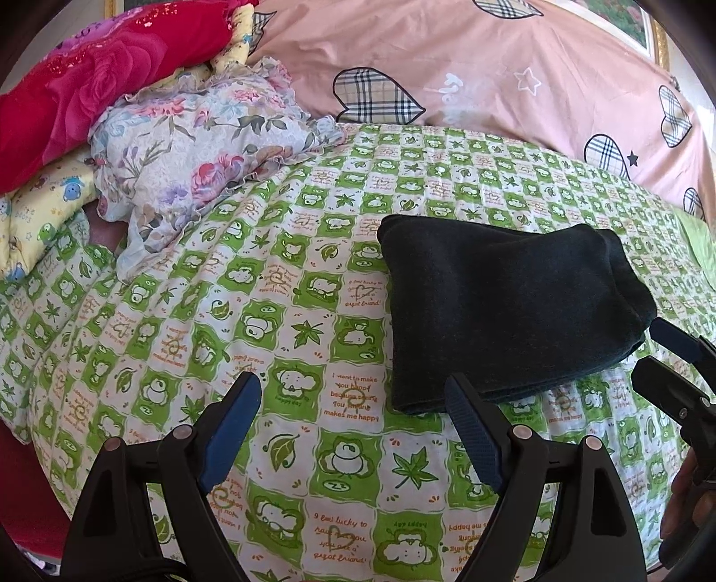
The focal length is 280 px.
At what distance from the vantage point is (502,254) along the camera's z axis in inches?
6.94

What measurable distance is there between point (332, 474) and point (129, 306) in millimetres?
247

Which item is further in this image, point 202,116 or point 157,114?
point 202,116

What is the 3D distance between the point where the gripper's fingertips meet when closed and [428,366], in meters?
0.041

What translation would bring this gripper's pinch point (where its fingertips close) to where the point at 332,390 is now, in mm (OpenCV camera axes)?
(-13, 24, 46)

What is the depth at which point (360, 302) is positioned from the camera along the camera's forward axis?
0.752ft

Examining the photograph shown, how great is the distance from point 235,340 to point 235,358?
1.6 cm

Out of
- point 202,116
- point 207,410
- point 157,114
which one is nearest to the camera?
point 207,410

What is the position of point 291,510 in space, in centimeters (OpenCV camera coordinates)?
(-3.4, 11.7, 11.9)

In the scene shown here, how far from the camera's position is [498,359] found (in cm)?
13.5

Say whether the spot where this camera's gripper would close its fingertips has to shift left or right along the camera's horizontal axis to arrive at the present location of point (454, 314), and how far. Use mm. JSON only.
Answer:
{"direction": "right", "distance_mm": 60}

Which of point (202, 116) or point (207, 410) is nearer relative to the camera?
point (207, 410)

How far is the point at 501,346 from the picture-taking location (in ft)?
0.457

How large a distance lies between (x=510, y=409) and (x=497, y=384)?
0.168 ft

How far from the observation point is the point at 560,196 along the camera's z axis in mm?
338

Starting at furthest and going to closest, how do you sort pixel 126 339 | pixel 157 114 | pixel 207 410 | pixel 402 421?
pixel 157 114, pixel 126 339, pixel 402 421, pixel 207 410

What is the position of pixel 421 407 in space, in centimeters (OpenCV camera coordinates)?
(3.7, 5.7, 13.8)

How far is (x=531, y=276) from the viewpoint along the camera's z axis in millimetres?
162

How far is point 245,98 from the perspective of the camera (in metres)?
0.337

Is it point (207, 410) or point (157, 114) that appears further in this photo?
point (157, 114)

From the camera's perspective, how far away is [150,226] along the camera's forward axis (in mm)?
259

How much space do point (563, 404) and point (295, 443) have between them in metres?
0.193

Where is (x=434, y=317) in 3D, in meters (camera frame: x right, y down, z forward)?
(0.048, 0.009, 0.154)

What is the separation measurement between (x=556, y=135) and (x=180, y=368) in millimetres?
709

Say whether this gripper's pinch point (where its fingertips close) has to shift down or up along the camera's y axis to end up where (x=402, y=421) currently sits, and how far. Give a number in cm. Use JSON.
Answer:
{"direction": "down", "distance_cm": 4.0}

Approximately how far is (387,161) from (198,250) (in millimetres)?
295

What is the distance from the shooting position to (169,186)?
26.0cm
